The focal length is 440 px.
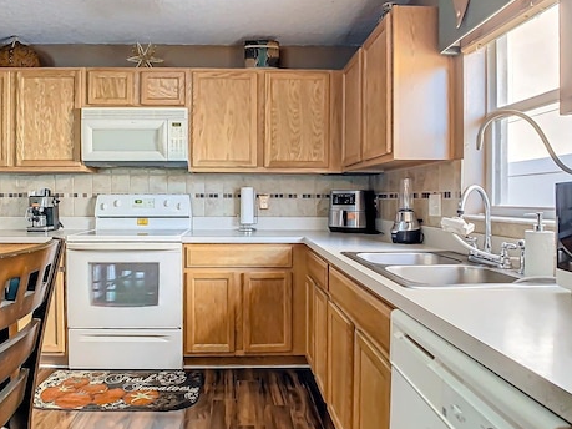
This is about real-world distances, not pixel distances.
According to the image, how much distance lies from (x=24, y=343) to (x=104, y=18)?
244 centimetres

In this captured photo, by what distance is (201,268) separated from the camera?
2734 mm

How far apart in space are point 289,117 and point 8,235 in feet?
6.67

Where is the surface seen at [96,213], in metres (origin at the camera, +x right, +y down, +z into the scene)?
(-1.41, 0.00, 3.16)

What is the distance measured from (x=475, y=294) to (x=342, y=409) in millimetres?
949

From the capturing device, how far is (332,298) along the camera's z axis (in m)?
2.07

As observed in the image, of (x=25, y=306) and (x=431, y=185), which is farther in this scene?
(x=431, y=185)

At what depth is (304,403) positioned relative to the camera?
2.39 m

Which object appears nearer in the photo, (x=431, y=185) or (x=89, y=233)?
(x=431, y=185)

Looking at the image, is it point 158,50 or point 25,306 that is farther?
point 158,50

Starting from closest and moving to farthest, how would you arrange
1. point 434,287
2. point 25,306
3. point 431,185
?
point 25,306, point 434,287, point 431,185

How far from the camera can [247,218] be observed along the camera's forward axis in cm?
319

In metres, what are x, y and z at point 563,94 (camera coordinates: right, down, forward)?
(0.67, -0.30, 1.14)

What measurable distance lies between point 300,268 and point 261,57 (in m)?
1.50

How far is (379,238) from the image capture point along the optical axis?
109 inches

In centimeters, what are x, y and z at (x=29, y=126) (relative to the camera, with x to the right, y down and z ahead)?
(-179, -61, 290)

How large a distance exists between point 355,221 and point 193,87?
1444 mm

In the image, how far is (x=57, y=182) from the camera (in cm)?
319

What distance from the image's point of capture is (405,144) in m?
2.11

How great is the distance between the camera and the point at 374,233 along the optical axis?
10.3 feet

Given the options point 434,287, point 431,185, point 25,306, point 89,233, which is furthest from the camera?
point 89,233

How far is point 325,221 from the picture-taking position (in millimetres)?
3392

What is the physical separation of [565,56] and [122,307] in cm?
249
